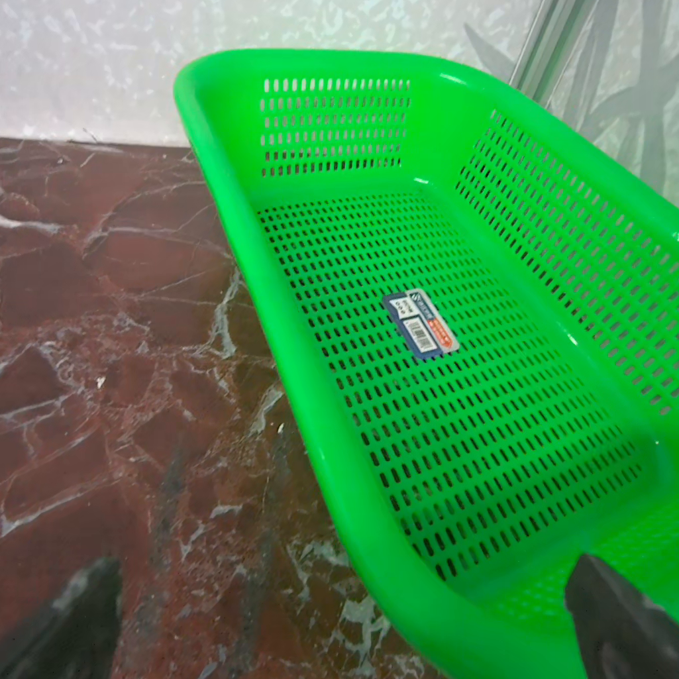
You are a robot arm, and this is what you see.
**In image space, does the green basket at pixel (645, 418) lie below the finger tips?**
no

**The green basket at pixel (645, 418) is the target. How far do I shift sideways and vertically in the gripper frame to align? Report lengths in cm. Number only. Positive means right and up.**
[19.4, -9.0]

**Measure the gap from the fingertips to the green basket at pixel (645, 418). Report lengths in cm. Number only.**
26.7

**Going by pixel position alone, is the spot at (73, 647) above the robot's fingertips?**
no

